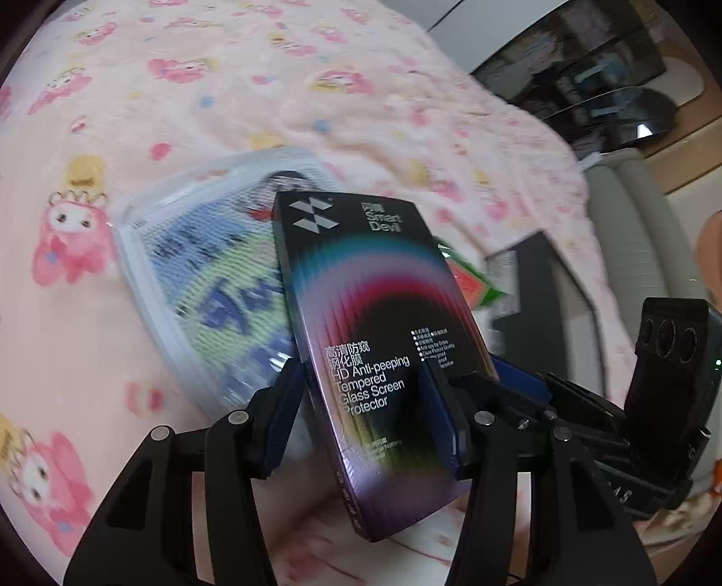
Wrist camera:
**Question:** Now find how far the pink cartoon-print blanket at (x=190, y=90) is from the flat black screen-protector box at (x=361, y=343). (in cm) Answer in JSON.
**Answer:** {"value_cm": 27.4}

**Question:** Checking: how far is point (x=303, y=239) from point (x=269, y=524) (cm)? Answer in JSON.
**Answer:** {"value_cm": 16.8}

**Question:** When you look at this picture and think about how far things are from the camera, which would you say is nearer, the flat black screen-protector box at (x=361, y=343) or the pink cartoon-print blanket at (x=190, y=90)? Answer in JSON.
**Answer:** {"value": "flat black screen-protector box"}

